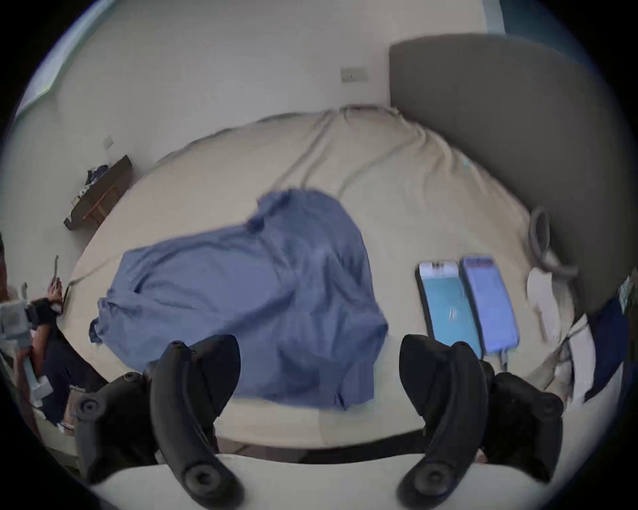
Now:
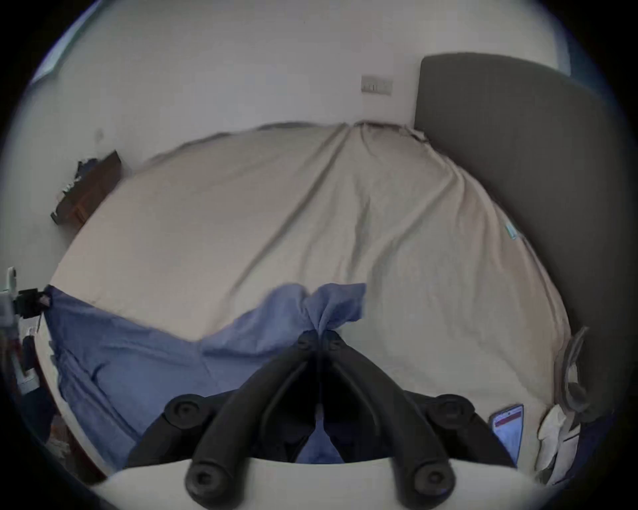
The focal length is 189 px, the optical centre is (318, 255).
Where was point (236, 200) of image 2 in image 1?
[257, 163]
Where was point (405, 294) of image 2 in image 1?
[373, 187]
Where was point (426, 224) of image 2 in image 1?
[389, 158]
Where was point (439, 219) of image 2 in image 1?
[400, 155]
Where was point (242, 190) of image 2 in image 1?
[259, 157]
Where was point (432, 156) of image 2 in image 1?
[403, 123]
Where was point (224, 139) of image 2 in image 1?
[230, 133]
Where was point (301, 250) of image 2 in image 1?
[307, 176]
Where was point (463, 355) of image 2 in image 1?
[420, 214]
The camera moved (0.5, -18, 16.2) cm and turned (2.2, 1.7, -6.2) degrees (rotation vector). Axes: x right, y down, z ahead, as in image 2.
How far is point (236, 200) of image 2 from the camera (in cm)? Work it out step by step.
Match in image 1: (257, 163)
Lens distortion: too large to triangulate
Estimated depth ≈ 40.6 cm
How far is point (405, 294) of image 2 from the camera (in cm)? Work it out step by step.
Match in image 1: (373, 187)
Lens distortion: too large to triangulate
Estimated depth ≈ 24.6 cm
